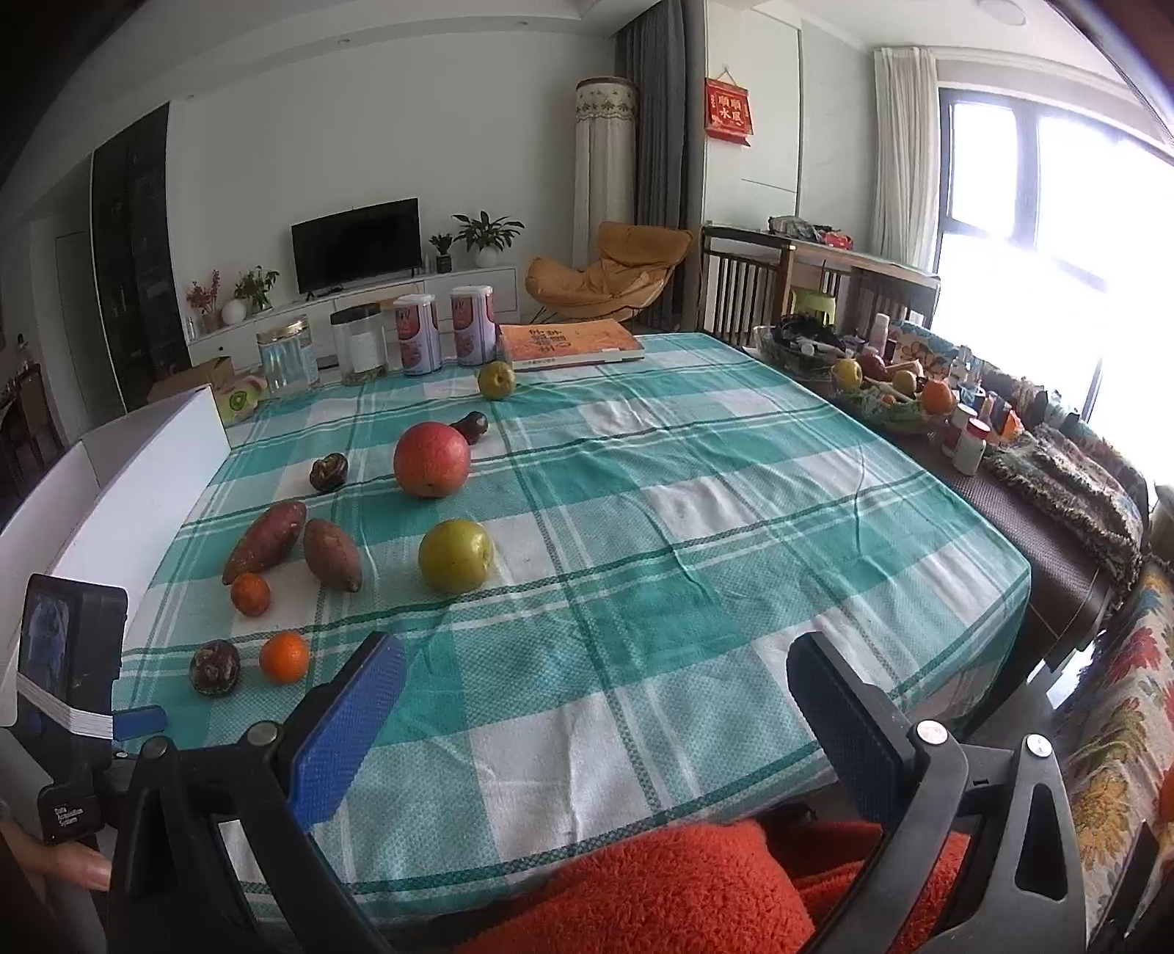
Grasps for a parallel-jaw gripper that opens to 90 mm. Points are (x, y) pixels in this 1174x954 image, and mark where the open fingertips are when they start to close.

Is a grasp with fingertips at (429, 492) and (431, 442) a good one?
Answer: Yes

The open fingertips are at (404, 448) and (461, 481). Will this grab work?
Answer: Yes

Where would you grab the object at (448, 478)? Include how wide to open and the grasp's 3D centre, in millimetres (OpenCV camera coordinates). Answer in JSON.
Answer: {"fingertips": [[386, 461], [479, 465]], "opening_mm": 89, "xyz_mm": [-137, -35, 360]}

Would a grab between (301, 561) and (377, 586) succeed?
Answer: Yes

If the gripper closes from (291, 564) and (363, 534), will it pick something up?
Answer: Yes

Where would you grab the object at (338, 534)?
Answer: [[314, 594], [362, 542]]

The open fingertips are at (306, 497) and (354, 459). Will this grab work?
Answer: Yes

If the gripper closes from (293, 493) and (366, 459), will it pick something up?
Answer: Yes

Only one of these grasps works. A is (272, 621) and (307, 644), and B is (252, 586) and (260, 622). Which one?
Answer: B

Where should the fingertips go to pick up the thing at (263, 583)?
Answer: [[222, 626], [292, 582]]

